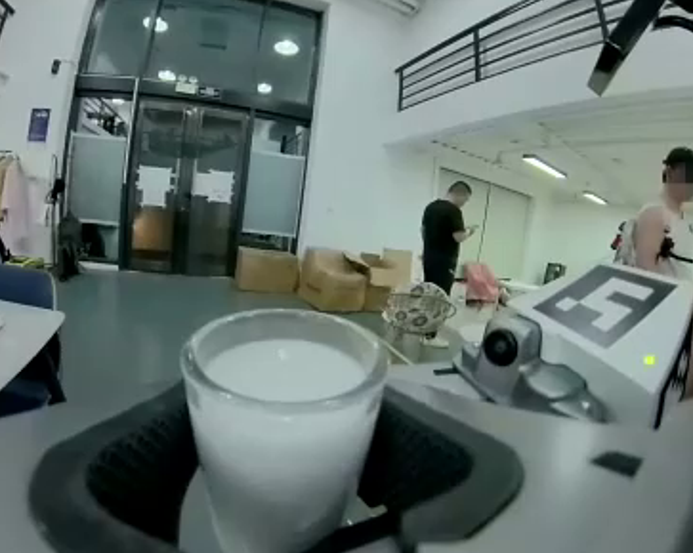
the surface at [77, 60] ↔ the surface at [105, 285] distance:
3.19 metres
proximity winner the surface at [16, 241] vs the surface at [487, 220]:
the surface at [16, 241]
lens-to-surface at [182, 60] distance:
2.94 metres
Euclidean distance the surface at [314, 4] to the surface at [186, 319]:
4.94 metres
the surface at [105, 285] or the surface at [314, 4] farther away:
the surface at [314, 4]
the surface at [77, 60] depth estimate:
2.10 metres
